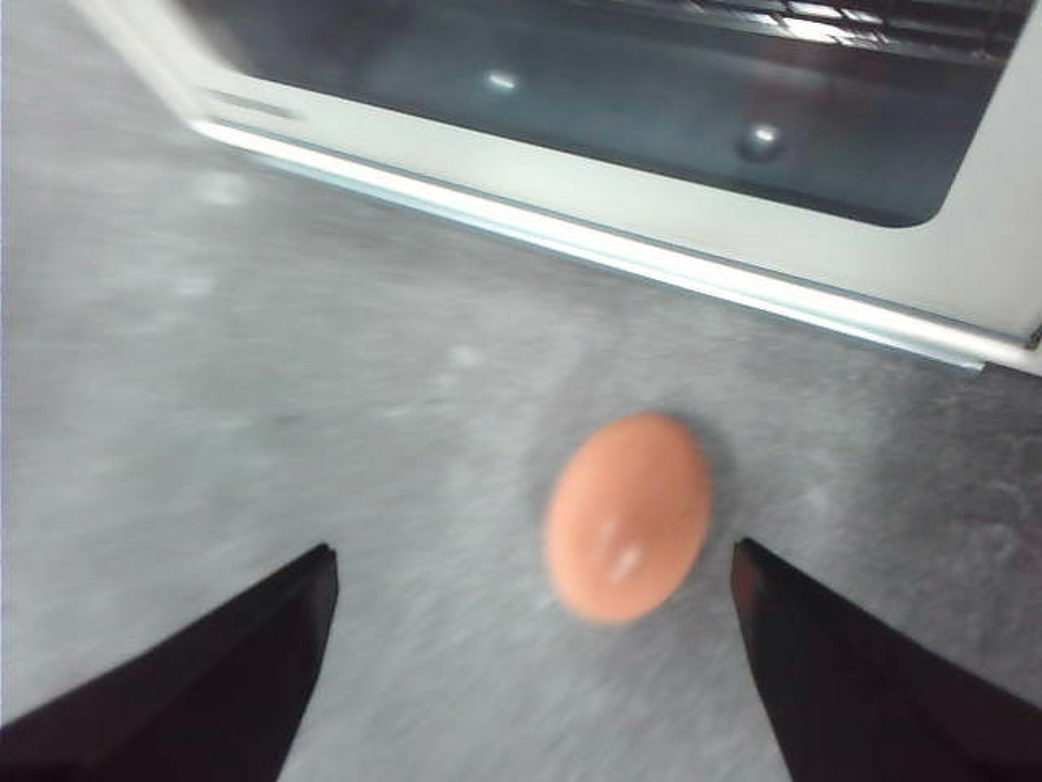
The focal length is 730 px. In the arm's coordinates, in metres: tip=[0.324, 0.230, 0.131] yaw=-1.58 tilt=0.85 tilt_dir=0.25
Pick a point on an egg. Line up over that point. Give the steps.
Egg: at (630, 515)
Where the gripper would land: (631, 638)
Offset right in the image: about 0.007 m
Offset up in the image: about 0.025 m
Image right, in the arm's axes = (cos(yaw), sin(yaw)) = (cos(-1.58), sin(-1.58)) = (-0.009, -1.000)
Image up, in the arm's axes = (-sin(yaw), cos(yaw)) = (1.000, -0.009)
Move = offset right * image right + offset up * image up = 0.007 * (-0.009, -1.000) + 0.025 * (1.000, -0.009) = (0.025, -0.007) m
New position = tip + move = (0.324, 0.230) + (0.025, -0.007) = (0.349, 0.223) m
Length of the move = sqrt(0.025^2 + (-0.007)^2) = 0.026 m
Lined up to begin with (within 0.02 m)? 0.026 >= 0.02, so no
